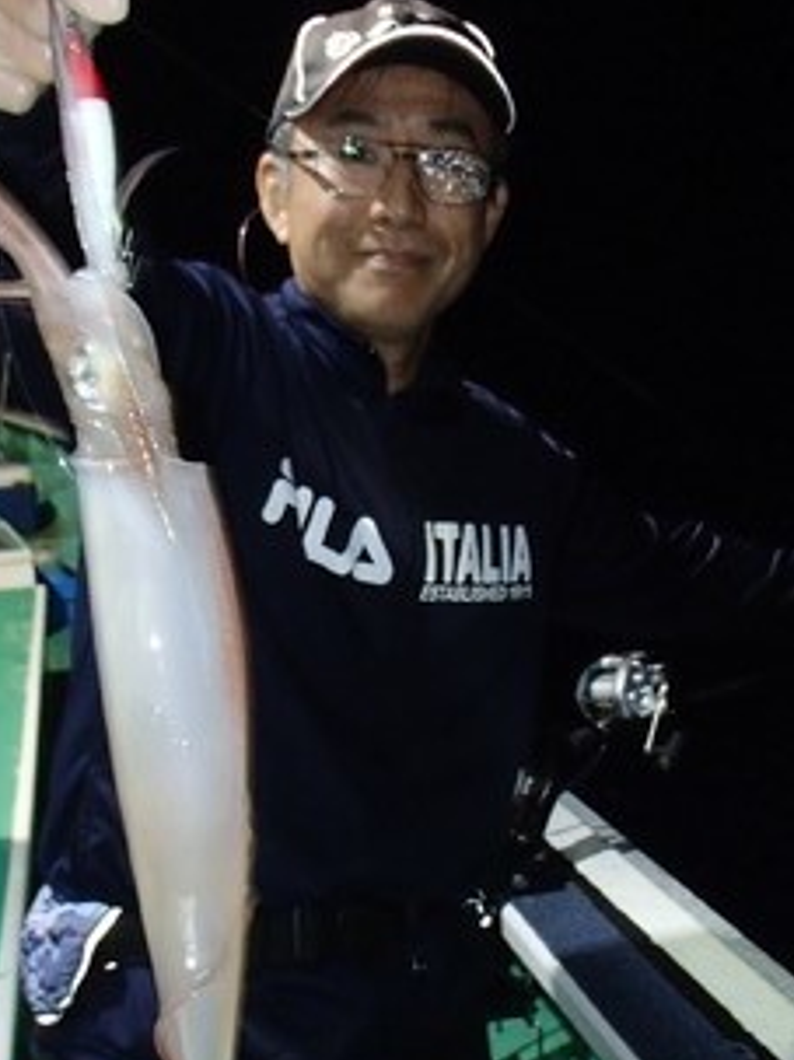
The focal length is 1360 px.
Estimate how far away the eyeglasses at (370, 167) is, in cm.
99.0
